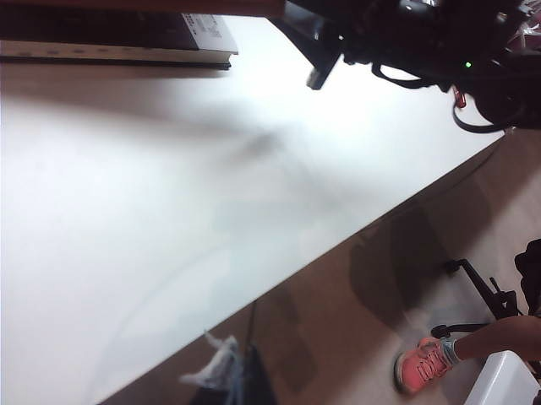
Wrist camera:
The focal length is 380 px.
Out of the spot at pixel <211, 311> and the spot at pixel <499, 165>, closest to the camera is the spot at pixel <211, 311>.
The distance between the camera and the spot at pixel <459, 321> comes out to 165.0 cm.
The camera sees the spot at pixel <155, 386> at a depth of 24.7 cm.
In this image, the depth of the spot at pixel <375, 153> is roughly 51.9 cm.
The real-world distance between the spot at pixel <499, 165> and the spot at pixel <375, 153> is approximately 257.6 cm.
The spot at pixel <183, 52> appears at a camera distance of 36.1 cm.
